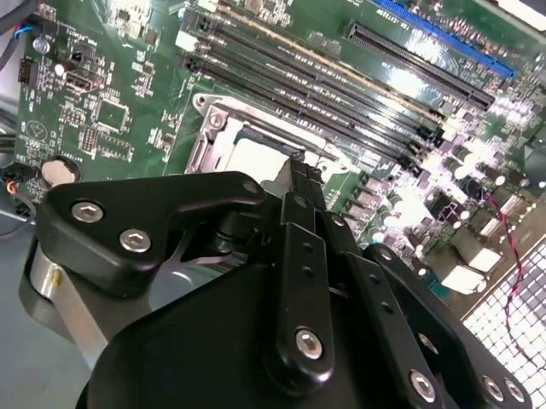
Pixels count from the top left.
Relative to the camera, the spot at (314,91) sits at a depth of 0.188 m.
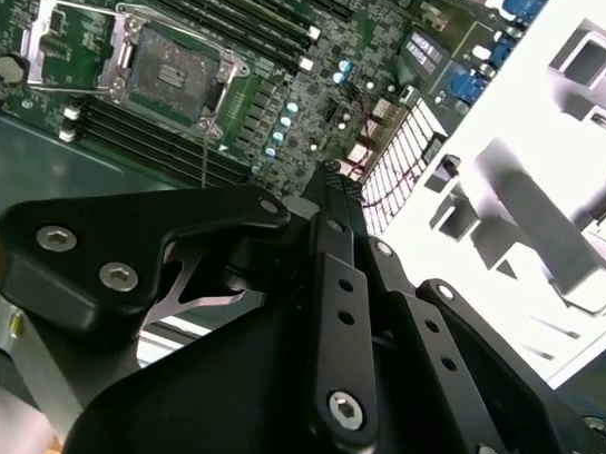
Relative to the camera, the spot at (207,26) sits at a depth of 0.312 m.
